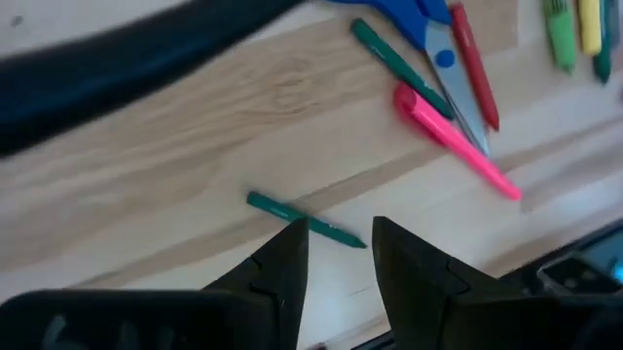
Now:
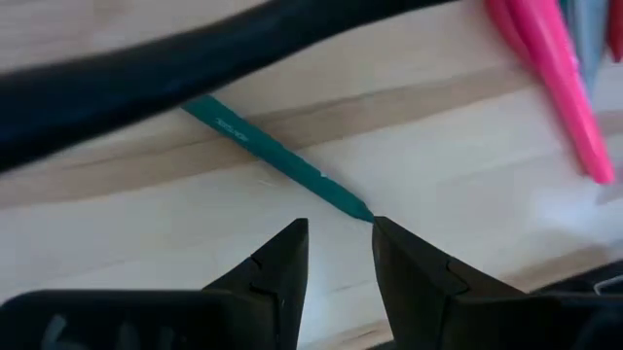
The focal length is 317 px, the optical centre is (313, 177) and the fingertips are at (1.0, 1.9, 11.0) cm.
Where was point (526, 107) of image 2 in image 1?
[448, 165]
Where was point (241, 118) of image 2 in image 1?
[281, 204]
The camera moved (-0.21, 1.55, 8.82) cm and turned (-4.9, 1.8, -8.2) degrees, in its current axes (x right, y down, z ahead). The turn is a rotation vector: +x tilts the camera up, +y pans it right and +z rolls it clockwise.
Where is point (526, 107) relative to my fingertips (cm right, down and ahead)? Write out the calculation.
Same point in image 1: (448, 165)
Lens distortion: small
Without the rotation = (448, 165) rotated by (4.9, -1.8, 8.2) degrees = (439, 157)
Shift in x = 439 − 526 = -87 px
Pixels from centre = 439 − 313 = 126 px
Depth = (focal length × move right − pixels from centre × move ahead) / shift = (317 × (-0.21) − 126 × 8.82) / (-87) = (-66.57 − 1111.32) / (-87) = -1177.89 / (-87) = 13.5 cm
Right of the camera ≈ 9.2 cm
Down from the camera ≈ -3.1 cm
From the fingertips = (right, down, depth) − fingertips = (9.2, -3.1, 13.5) − (1.0, 1.9, 11.0) = (8.2, -5.0, 2.5) cm
Between the fingers? no
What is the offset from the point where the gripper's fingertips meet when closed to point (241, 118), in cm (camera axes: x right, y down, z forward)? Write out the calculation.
Same point in image 1: (281, 204)
Lens distortion: small
Without the rotation = (281, 204) rotated by (4.9, -1.8, 8.2) degrees = (269, 171)
Shift in y = 171 − 118 = 53 px
Pixels from centre = 171 − 177 = -6 px
Depth = (focal length × move down − pixels from centre × move ahead) / shift = (317 × 1.55 − (-6) × 8.82) / 53 = (491.35 − (-52.92)) / 53 = 544.27 / 53 = 10.3 cm
Right of the camera = (x − centre x) × depth / focal length = (241 − 313) × 10.3 / 317 = -2.3 cm
Down from the camera = (y − centre y) × depth / focal length = (118 − 177) × 10.3 / 317 = -1.9 cm
From the fingertips = (right, down, depth) − fingertips = (-2.3, -1.9, 10.3) − (1.0, 1.9, 11.0) = (-3.3, -3.8, -0.7) cm
Between the fingers? no
